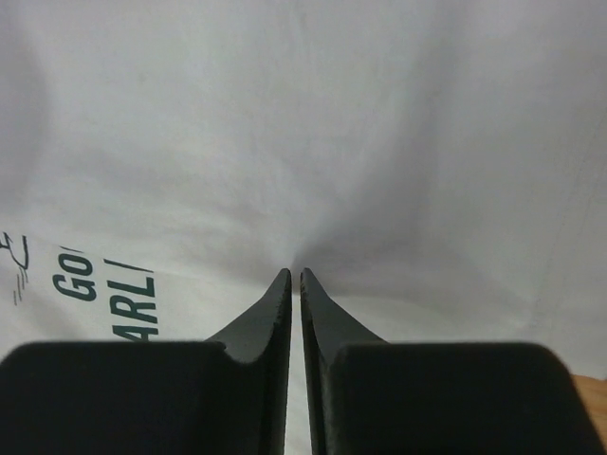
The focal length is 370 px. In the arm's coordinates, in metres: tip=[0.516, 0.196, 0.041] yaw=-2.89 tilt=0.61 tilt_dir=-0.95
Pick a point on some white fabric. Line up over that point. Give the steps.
White fabric: at (285, 114)
Spot straight below the gripper: (305, 261)
Gap right in the image ≈ -0.007 m
Gap up in the image ≈ 0.063 m
Image right, in the arm's axes = (cos(yaw), sin(yaw)) = (cos(-2.89), sin(-2.89)) = (-0.969, -0.249)
Image up, in the arm's axes = (-sin(yaw), cos(yaw)) = (0.249, -0.969)
Move = gap right · image right + gap up · image up = -0.007 · (-0.969, -0.249) + 0.063 · (0.249, -0.969) = (0.022, -0.059) m
Target = tip + move = (0.516, 0.196) + (0.022, -0.059) = (0.538, 0.137) m
Distance to move = √(0.022² + (-0.059)²) = 0.063 m
Lined up already (within 0.02 m)? 0.063 ≥ 0.02, so no
